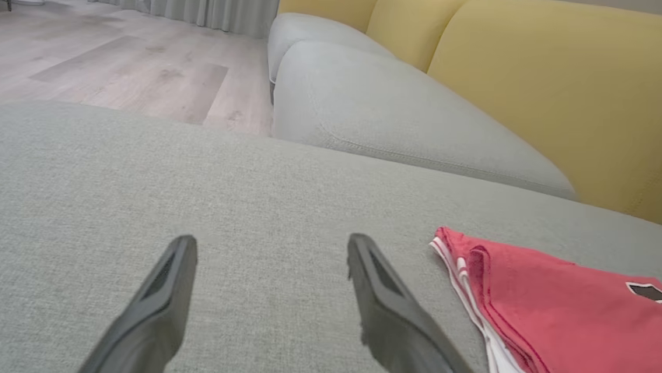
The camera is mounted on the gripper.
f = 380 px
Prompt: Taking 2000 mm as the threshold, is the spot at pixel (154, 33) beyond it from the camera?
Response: Yes.

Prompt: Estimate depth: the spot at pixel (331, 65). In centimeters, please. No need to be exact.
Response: The spot at pixel (331, 65) sits about 112 cm away.

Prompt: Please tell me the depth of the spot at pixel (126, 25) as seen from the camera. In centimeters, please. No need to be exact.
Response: Approximately 268 cm.

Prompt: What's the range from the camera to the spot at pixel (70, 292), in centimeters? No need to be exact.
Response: 19 cm, roughly.

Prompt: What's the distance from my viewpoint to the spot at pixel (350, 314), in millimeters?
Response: 241 mm from the camera.

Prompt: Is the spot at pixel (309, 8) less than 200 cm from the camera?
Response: No.

